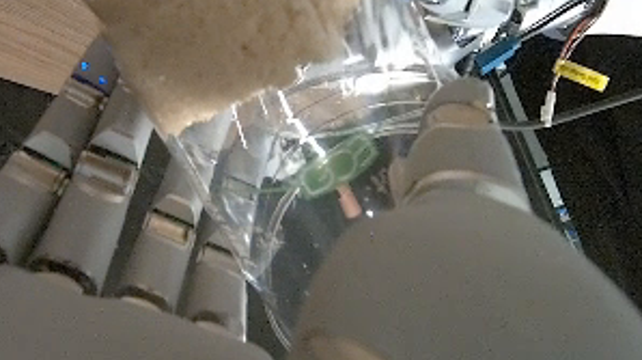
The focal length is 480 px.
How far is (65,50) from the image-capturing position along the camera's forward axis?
1.610ft

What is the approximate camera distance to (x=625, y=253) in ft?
4.966

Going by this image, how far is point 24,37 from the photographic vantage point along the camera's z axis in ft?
1.465

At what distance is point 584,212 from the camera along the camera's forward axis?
160.4 cm

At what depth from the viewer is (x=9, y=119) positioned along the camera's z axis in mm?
468

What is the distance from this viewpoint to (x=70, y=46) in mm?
488
